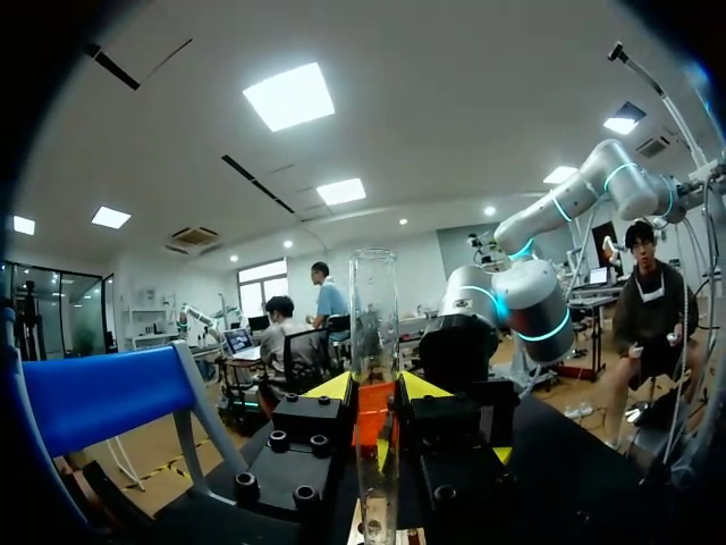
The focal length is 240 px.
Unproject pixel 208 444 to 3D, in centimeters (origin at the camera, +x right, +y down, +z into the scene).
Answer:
(-146.5, 140.6, 137.1)

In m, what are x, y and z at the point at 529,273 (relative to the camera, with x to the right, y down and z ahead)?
(0.236, -0.017, 0.316)

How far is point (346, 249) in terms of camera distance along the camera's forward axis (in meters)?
5.399

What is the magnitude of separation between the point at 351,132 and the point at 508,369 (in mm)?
2851

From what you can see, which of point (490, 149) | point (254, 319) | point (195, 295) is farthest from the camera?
point (254, 319)

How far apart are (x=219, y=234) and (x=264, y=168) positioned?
1998 millimetres

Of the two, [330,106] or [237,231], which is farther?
[237,231]

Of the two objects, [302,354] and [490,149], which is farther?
[490,149]

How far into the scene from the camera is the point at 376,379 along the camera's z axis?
92 mm

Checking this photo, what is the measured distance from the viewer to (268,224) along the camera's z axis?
3.661 meters

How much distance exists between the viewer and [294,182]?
2634 millimetres

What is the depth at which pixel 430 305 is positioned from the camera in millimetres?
5172

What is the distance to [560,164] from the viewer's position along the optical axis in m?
2.586

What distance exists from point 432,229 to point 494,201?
1.723 metres

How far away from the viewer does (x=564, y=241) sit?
487.3cm

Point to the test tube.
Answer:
(374, 342)

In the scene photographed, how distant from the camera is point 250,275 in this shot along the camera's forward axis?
18.575ft

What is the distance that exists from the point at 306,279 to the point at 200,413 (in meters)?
5.464
